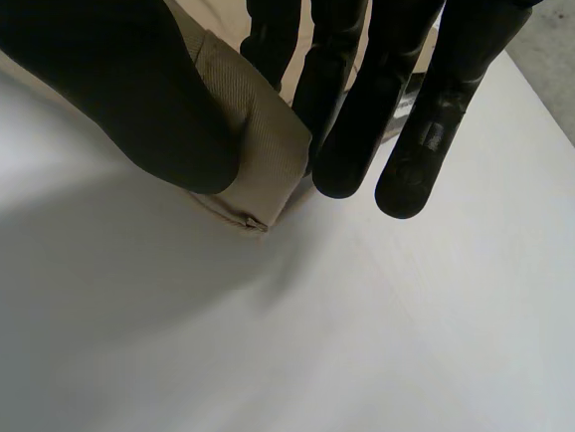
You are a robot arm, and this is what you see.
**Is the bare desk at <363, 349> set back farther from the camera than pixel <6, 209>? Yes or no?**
yes

